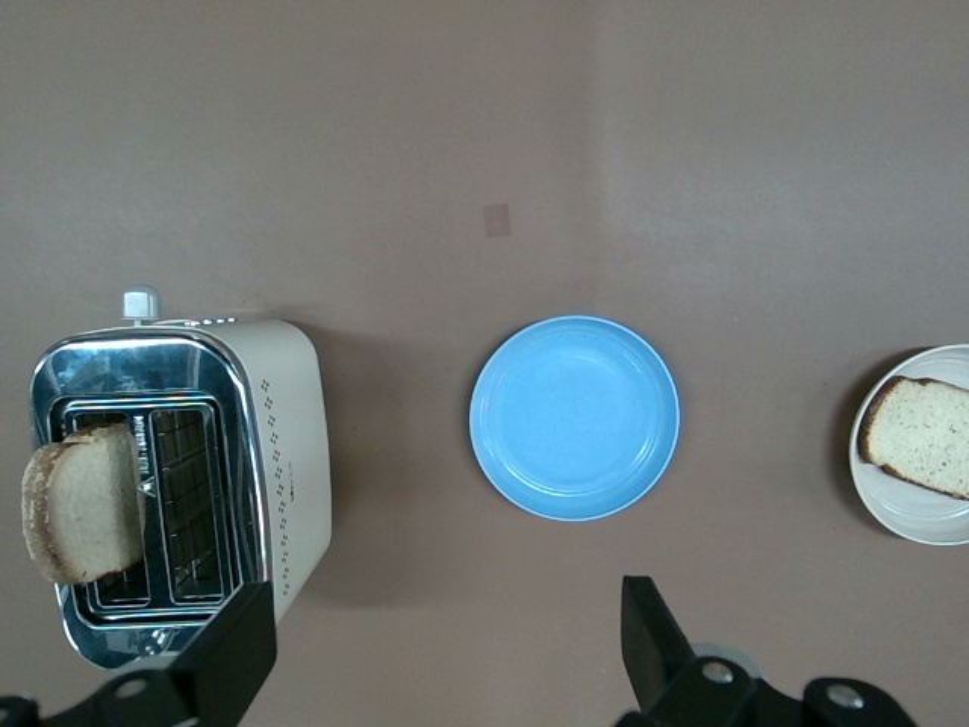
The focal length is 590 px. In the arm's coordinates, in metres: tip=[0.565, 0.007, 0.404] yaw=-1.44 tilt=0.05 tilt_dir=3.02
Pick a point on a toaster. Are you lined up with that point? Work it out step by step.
Toaster: pixel (217, 397)
Going straight down, the gripper lands at: (484, 377)
Offset right in the picture ≈ -0.177 m
Offset up in the picture ≈ 0.014 m, after correcting for the viewing angle (in raw pixels, the point is below the landing spot)
Picture right, in the arm's axes = (cos(yaw), sin(yaw)) = (cos(-1.44), sin(-1.44)) = (0.130, -0.991)
Picture up, in the arm's axes = (-sin(yaw), cos(yaw)) = (0.991, 0.130)
Move = offset right * picture right + offset up * picture up = -0.177 * (0.130, -0.991) + 0.014 * (0.991, 0.130) = (-0.009, 0.177) m
Goal = tip + move = (0.565, 0.007) + (-0.009, 0.177) = (0.556, 0.184) m
Length of the move = sqrt((-0.009)^2 + 0.177^2) = 0.177 m
Lined up (within 0.02 m)? 0.177 >= 0.02, so no
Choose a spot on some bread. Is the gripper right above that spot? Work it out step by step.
Bread: pixel (82, 496)
Going straight down, the gripper lands at: (484, 377)
Offset right in the picture ≈ -0.258 m
Offset up in the picture ≈ -0.046 m
Picture right, in the arm's axes = (cos(yaw), sin(yaw)) = (cos(-1.44), sin(-1.44)) = (0.130, -0.991)
Picture up, in the arm's axes = (-sin(yaw), cos(yaw)) = (0.991, 0.130)
Move = offset right * picture right + offset up * picture up = -0.258 * (0.130, -0.991) + (-0.046) * (0.991, 0.130) = (-0.079, 0.250) m
Goal = tip + move = (0.565, 0.007) + (-0.079, 0.250) = (0.486, 0.257) m
Length of the move = sqrt((-0.079)^2 + 0.250^2) = 0.262 m
Lined up (within 0.02 m)? 0.262 >= 0.02, so no
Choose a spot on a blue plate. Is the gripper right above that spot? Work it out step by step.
Blue plate: pixel (573, 402)
Going straight down, the gripper lands at: (484, 377)
Offset right in the picture ≈ 0.085 m
Offset up in the picture ≈ -0.027 m
Picture right, in the arm's axes = (cos(yaw), sin(yaw)) = (cos(-1.44), sin(-1.44)) = (0.130, -0.991)
Picture up, in the arm's axes = (-sin(yaw), cos(yaw)) = (0.991, 0.130)
Move = offset right * picture right + offset up * picture up = 0.085 * (0.130, -0.991) + (-0.027) * (0.991, 0.130) = (-0.016, -0.088) m
Goal = tip + move = (0.565, 0.007) + (-0.016, -0.088) = (0.549, -0.081) m
Length of the move = sqrt((-0.016)^2 + (-0.088)^2) = 0.089 m
Lined up (within 0.02 m)? 0.089 >= 0.02, so no
